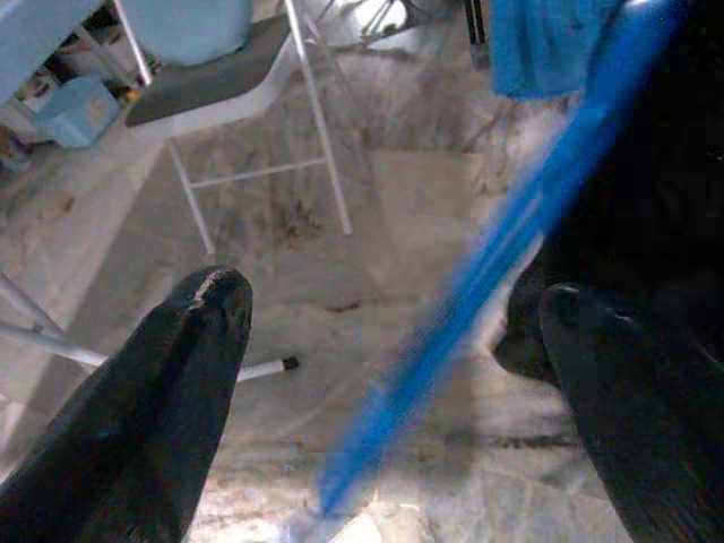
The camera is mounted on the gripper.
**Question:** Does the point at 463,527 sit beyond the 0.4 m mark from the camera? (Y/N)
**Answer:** Y

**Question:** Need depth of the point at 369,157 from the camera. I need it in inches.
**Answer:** Approx. 49.3 in

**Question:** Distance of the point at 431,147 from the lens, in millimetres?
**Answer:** Approx. 1204 mm

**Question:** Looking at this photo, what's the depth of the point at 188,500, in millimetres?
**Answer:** Approx. 71 mm

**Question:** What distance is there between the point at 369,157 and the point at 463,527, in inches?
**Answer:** Approx. 35.8 in

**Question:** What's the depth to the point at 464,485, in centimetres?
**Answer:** Approx. 72.9 cm

